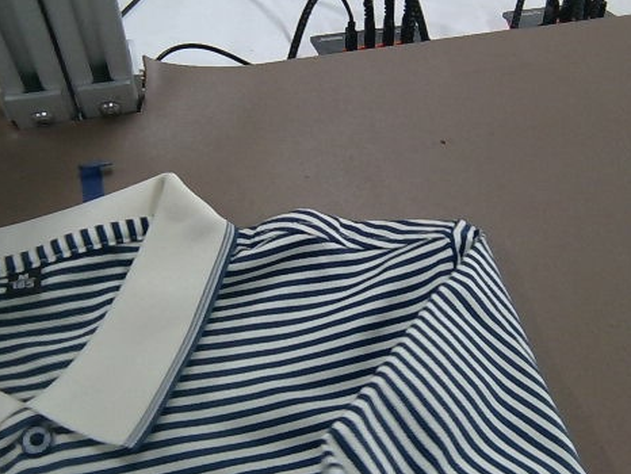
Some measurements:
Relative to the camera, the surface at (52, 156) sits at a depth of 12.5 inches.
Looking at the surface at (169, 211) and the surface at (249, 23), the one further back is the surface at (249, 23).
In this image, the depth of the surface at (417, 248) is roughly 11.7 inches.
The distance from the camera to the surface at (370, 31) is 18.6 inches.
In camera coordinates, the surface at (125, 56) has a depth of 11.8 inches.
The depth at the surface at (48, 35) is 11.0 inches.
Taking depth into account, the surface at (370, 31) and the surface at (169, 211) are 10.1 inches apart.
